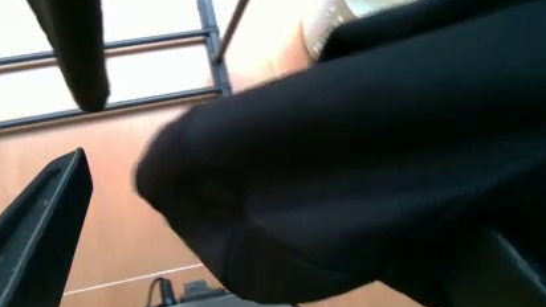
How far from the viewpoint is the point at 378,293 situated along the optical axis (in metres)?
1.223

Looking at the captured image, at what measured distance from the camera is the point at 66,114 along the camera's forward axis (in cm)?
104.6

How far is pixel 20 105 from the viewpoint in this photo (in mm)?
1033

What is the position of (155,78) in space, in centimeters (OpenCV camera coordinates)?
(-31.8, -20.3, 114.4)

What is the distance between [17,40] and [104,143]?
0.348 metres

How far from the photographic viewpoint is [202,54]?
3.916 feet

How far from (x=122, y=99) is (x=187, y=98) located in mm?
172

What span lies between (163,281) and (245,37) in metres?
0.716

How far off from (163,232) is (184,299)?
28.5 centimetres

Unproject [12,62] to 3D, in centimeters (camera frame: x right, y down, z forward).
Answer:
(-65.8, -23.3, 102.8)

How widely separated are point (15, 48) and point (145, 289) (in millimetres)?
707

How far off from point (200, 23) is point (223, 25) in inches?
2.52

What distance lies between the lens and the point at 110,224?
3.458 feet

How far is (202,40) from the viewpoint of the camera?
119.9 centimetres

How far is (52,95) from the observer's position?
1.059 m

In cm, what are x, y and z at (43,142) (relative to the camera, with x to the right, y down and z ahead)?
(-58.5, -3.2, 103.6)

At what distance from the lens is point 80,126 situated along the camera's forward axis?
1068 mm

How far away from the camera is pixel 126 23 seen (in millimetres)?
1147
